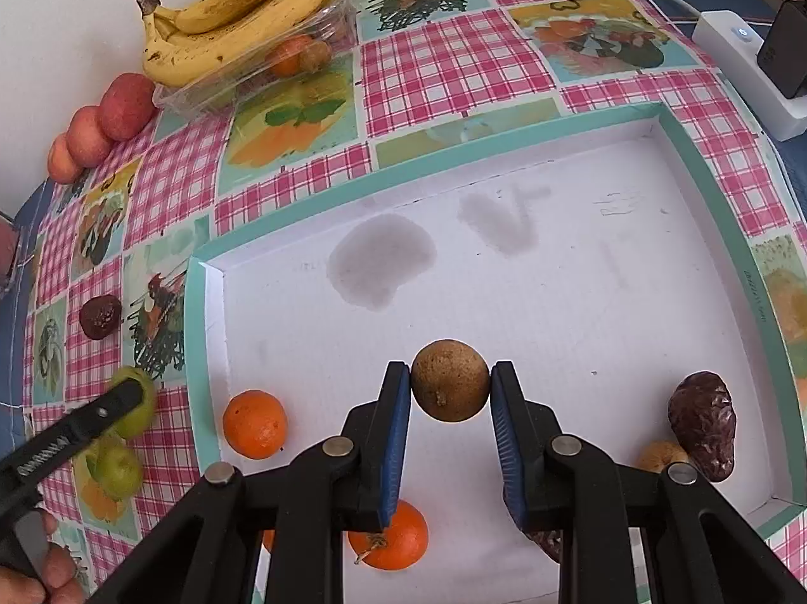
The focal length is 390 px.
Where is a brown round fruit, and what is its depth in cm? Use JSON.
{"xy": [449, 380], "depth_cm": 11.0}
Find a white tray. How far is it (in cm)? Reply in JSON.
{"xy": [727, 213], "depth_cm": 15.5}
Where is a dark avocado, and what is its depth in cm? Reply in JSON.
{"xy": [702, 425], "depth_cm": 12.6}
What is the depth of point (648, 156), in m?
0.20
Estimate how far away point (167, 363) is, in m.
0.22
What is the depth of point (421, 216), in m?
0.21
